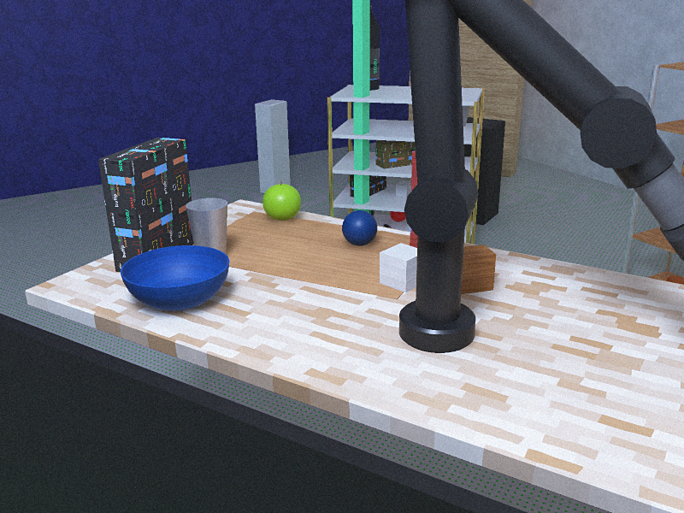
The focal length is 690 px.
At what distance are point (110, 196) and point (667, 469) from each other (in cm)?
90.3

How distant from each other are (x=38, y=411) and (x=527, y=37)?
0.717 m

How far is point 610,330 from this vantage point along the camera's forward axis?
0.988m

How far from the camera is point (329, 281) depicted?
1153 millimetres

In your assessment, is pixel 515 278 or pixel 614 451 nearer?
pixel 614 451

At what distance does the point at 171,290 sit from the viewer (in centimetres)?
100.0

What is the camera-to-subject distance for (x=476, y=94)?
8.353ft

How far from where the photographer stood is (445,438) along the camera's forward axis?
2.547 feet

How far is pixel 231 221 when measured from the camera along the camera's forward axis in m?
1.443

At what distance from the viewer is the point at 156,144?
1.214m

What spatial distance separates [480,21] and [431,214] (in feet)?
0.770

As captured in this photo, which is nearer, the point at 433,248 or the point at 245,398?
the point at 433,248

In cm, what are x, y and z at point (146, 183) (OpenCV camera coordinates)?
(-32.9, -12.3, 116.0)

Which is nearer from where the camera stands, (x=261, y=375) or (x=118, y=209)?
(x=261, y=375)

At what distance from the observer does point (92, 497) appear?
0.817 m

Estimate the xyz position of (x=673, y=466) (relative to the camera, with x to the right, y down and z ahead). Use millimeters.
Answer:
(346, 219, 719)

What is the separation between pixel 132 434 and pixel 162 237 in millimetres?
552
